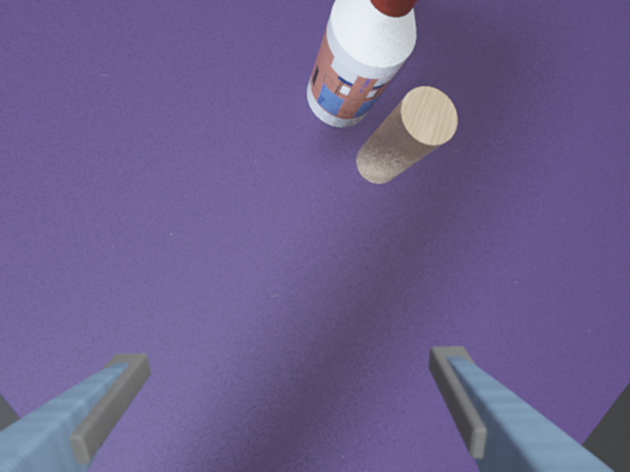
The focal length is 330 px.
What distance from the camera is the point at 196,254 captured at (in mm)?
249

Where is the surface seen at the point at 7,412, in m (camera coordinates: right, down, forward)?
(-0.781, 0.448, 0.827)

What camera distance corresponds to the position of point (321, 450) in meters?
0.249

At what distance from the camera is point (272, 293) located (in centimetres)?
25.7

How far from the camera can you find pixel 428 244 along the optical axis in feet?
0.953

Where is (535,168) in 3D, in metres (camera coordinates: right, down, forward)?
(0.220, -0.067, 0.326)

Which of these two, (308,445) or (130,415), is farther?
(308,445)

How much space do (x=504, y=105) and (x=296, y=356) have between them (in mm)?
314

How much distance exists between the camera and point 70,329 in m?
0.225

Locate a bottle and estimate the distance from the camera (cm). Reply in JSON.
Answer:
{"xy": [359, 57], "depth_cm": 20.3}

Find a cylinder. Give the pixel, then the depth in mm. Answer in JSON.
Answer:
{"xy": [408, 135], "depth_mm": 206}

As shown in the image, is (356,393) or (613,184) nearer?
(356,393)

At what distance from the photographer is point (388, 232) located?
284mm

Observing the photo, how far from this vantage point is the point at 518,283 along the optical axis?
304mm

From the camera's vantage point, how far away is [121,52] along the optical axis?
0.257 meters

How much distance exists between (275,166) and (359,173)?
74 millimetres

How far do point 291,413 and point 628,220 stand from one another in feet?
1.278

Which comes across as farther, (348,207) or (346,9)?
(348,207)

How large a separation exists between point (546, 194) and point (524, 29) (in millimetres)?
181
